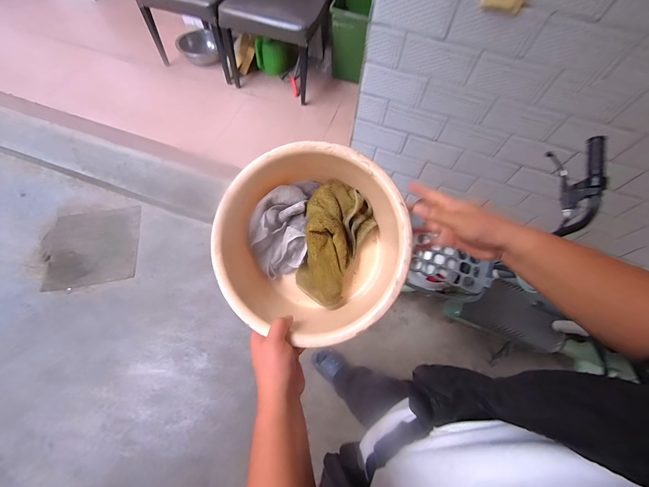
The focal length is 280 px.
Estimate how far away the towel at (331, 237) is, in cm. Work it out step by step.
Opposite edges: (354, 187), (307, 295)
True span ≈ 20.8 cm
Span in pixels = √((354 − 307)² + (295 − 187)²) = 118 px
Depth = focal length × true span / span in pixels = 280 × 20.8 / 118 = 49.4 cm
